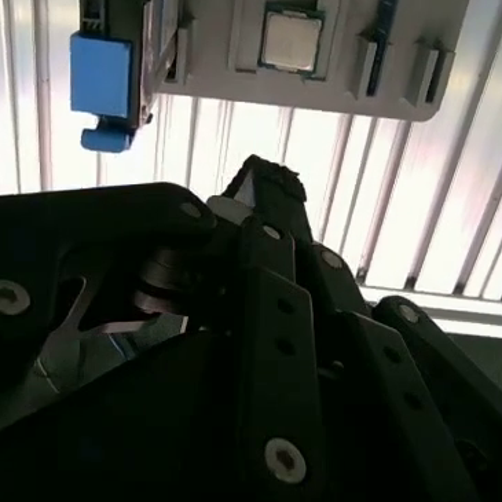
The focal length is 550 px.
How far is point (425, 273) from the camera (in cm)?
42.2
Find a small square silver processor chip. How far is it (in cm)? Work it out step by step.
Position in the image: (290, 46)
Edges: (287, 69), (295, 14)
Apparent size = sqrt((295 - 287)**2 + (69 - 14)**2) = 56 px
Physical size ~ 3.1 cm
Depth = focal length * physical size / apparent size = 550 * 3.1 / 56 = 30.4 cm
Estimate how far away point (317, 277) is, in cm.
12.0
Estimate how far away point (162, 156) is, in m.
0.38
